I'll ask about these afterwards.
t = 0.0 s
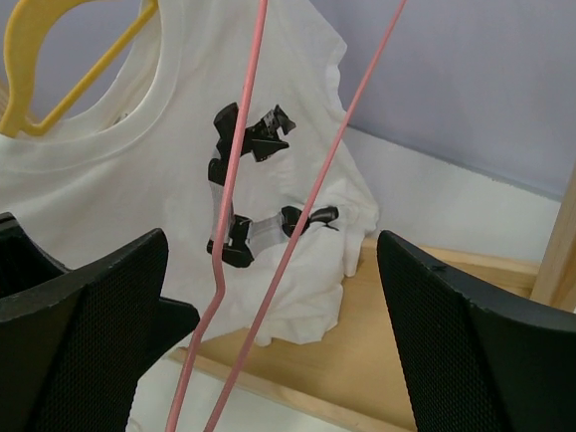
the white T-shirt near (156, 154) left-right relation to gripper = left
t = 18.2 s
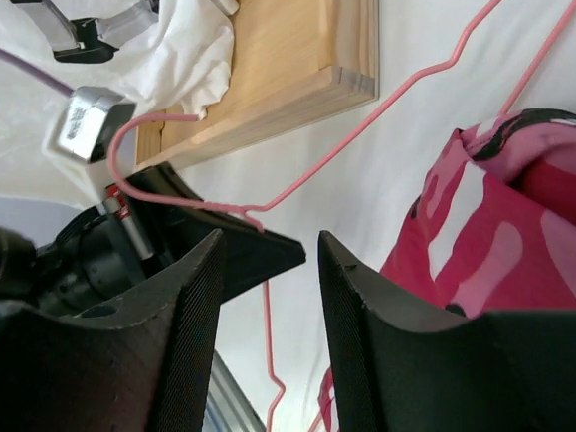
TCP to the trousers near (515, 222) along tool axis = 1.5 cm
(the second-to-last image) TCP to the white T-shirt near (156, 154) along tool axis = 17.9 cm
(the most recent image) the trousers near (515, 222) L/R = right
